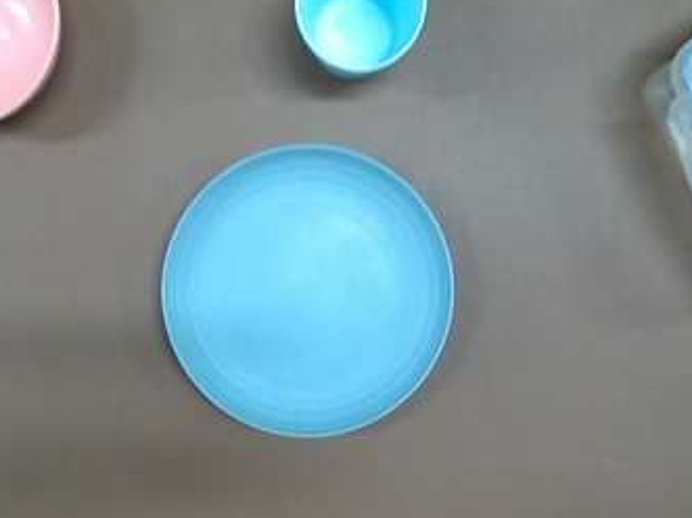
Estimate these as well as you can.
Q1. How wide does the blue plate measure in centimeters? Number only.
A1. 20.4

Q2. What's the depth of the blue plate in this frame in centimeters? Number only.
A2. 57.4

